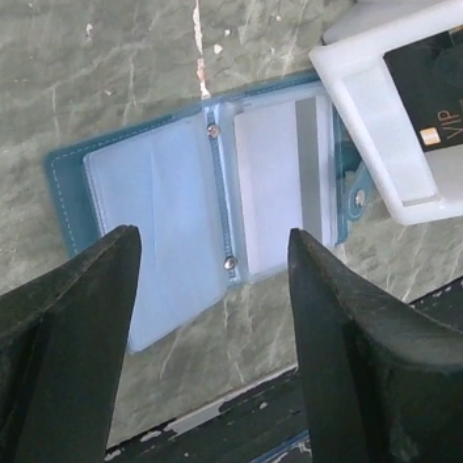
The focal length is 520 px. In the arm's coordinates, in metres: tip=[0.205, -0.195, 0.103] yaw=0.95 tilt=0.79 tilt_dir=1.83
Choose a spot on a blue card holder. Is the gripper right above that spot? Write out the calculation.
Blue card holder: pixel (215, 180)
Where the gripper would land: (141, 181)
Gap right in the picture ≈ 0.039 m
Gap up in the picture ≈ -0.009 m
Picture right, in the arm's axes = (cos(yaw), sin(yaw)) = (cos(0.95), sin(0.95)) = (0.582, 0.813)
Picture up, in the arm's axes = (-sin(yaw), cos(yaw)) = (-0.813, 0.582)
Move = gap right × picture right + gap up × picture up = 0.039 × (0.582, 0.813) + (-0.009) × (-0.813, 0.582) = (0.030, 0.026) m
Goal = tip + move = (0.205, -0.195) + (0.030, 0.026) = (0.235, -0.169) m
Length of the move = √(0.030² + 0.026²) = 0.040 m
Lined up (within 0.02 m)? 0.040 ≥ 0.02, so no
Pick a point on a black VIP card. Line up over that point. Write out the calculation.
Black VIP card: pixel (440, 108)
Where the gripper would land: (141, 181)
Gap right in the picture ≈ 0.161 m
Gap up in the picture ≈ 0.017 m
Picture right, in the arm's axes = (cos(yaw), sin(yaw)) = (cos(0.95), sin(0.95)) = (0.582, 0.813)
Picture up, in the arm's axes = (-sin(yaw), cos(yaw)) = (-0.813, 0.582)
Move = gap right × picture right + gap up × picture up = 0.161 × (0.582, 0.813) + 0.017 × (-0.813, 0.582) = (0.080, 0.141) m
Goal = tip + move = (0.205, -0.195) + (0.080, 0.141) = (0.285, -0.054) m
Length of the move = √(0.080² + 0.141²) = 0.162 m
Already lined up (within 0.02 m)? 0.162 ≥ 0.02, so no
